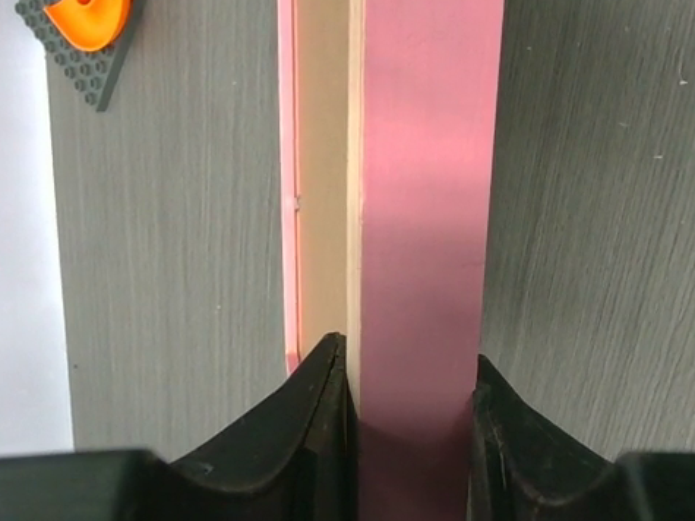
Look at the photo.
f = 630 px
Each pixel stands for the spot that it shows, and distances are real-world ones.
**Kindly provide the distance between point x=593, y=125 and point x=474, y=466. Tell me briefly.**
Straight-line distance, point x=593, y=125 to point x=474, y=466: 9.8 inches.

**Distance from camera to point x=12, y=214 minus distance to point x=433, y=340: what is it? Answer in a sentence.**
Relative to point x=433, y=340, point x=12, y=214 is further back by 21.3 inches.

**Is point x=474, y=466 nearer to the camera than point x=593, y=125, or the other way round? Answer in a sentence.**
Comparing point x=593, y=125 and point x=474, y=466, the smaller distance from the camera belongs to point x=474, y=466.

